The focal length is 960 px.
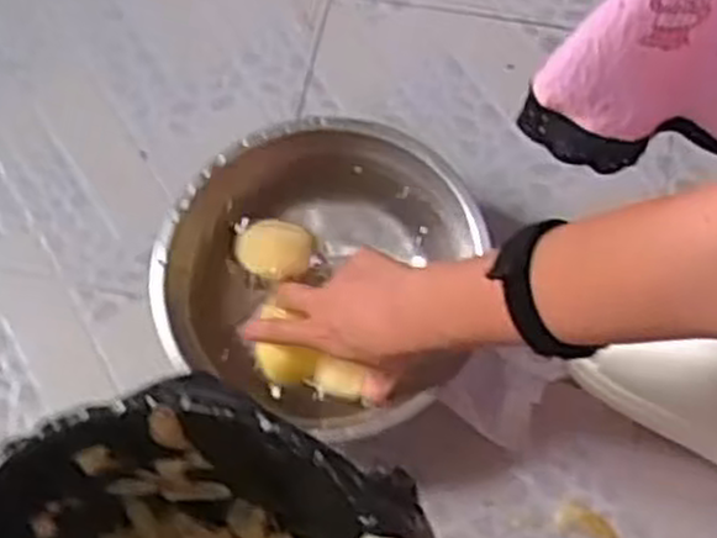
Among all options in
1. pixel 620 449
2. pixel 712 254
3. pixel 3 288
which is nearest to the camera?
pixel 712 254

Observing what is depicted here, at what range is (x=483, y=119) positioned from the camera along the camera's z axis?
0.780 m

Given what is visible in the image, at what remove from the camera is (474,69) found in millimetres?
795

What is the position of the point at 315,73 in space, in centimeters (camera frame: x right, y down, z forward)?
(-3.6, -16.4, 80.0)

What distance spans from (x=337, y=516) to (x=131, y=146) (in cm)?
44.7

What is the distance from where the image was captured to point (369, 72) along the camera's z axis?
0.801m

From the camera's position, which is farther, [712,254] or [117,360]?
[117,360]

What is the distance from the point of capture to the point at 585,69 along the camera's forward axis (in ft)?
1.510

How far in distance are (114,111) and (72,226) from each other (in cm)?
10.7

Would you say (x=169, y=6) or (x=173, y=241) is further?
(x=169, y=6)

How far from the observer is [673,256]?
38.4 cm

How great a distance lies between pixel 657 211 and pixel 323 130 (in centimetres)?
34.4

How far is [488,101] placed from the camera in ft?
2.572

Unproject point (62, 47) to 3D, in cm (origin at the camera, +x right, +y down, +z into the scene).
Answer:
(-25.3, -18.9, 81.9)

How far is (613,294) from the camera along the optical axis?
0.420 metres

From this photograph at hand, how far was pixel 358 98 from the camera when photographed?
2.608ft

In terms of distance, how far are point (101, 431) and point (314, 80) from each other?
422 millimetres

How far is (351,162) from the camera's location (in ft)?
2.326

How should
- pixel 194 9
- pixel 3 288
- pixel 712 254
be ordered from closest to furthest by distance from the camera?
pixel 712 254
pixel 3 288
pixel 194 9

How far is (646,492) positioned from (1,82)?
23.88 inches

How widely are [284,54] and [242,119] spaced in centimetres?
6.8

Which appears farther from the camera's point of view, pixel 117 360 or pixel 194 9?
pixel 194 9

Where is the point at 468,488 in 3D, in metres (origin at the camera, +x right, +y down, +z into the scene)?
(0.078, 0.156, 0.681)
